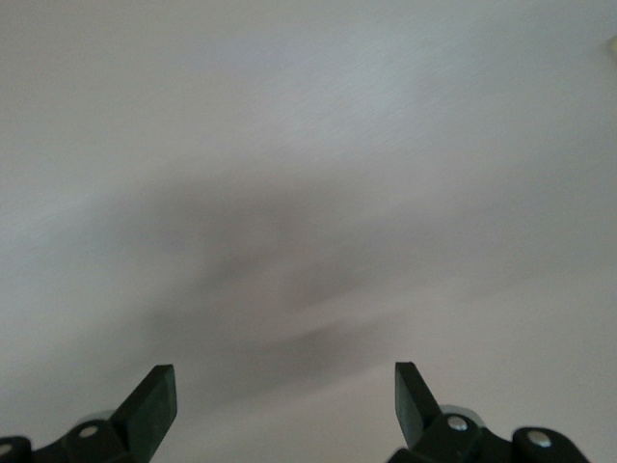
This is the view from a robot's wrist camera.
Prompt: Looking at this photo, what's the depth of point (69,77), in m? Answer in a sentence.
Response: Seen from the camera, point (69,77) lies at a depth of 0.184 m.

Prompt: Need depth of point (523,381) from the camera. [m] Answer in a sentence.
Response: The range from the camera to point (523,381) is 0.229 m.

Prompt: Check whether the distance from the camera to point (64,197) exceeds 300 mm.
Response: nope

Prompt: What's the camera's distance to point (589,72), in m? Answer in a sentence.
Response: In this image, the depth of point (589,72) is roughly 0.192 m.

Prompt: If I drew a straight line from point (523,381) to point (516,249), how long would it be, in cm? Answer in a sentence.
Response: The distance from point (523,381) to point (516,249) is 8.6 cm.

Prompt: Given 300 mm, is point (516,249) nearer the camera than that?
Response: yep

